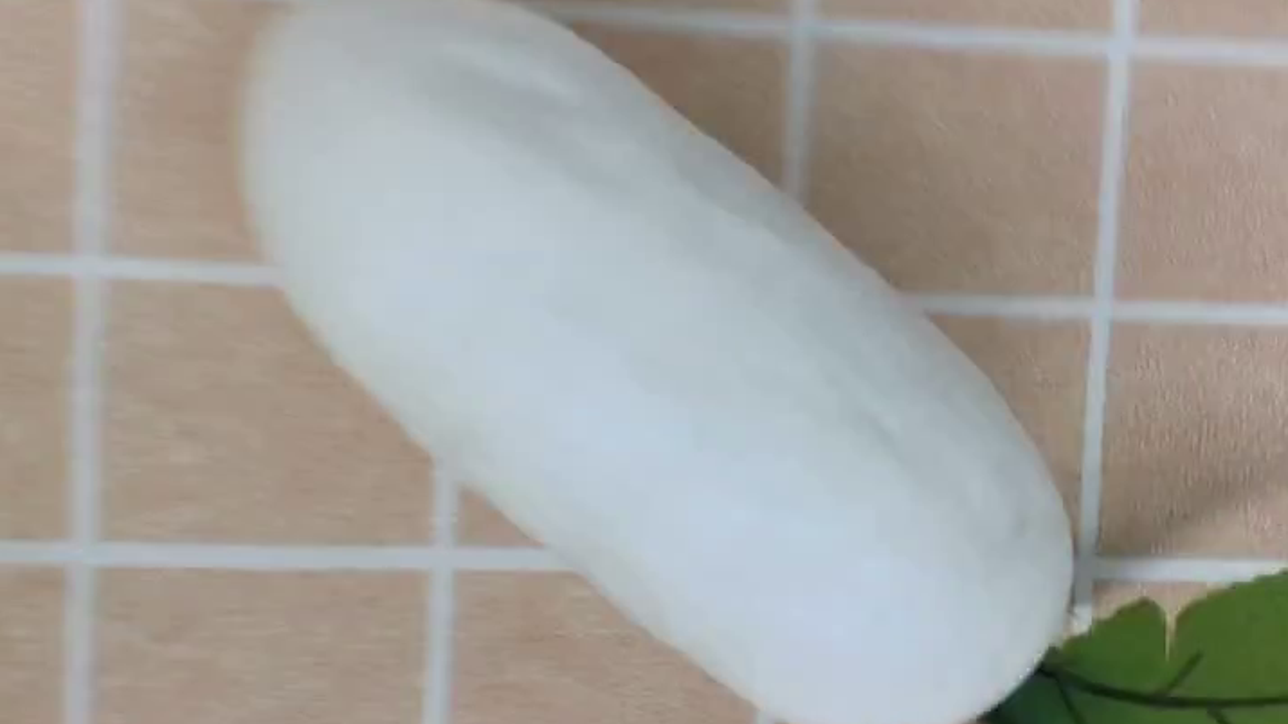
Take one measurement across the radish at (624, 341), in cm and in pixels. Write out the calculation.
Physical size ≈ 12.3 cm
Edge pixels: (254, 51), (1035, 663)
Size in pixels = √((1035 - 254)² + (663 - 51)²) = 992 px
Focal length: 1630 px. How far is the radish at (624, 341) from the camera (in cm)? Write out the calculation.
Depth = focal length · physical size / size in pixels = 1630 · 12.3 / 992 = 20.2 cm
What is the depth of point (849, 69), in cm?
23.9
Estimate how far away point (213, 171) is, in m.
0.228
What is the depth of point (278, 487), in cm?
23.2
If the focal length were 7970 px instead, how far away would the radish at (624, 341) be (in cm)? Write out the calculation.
Depth = focal length · physical size / size in pixels = 7970 · 12.3 / 992 = 98.8 cm
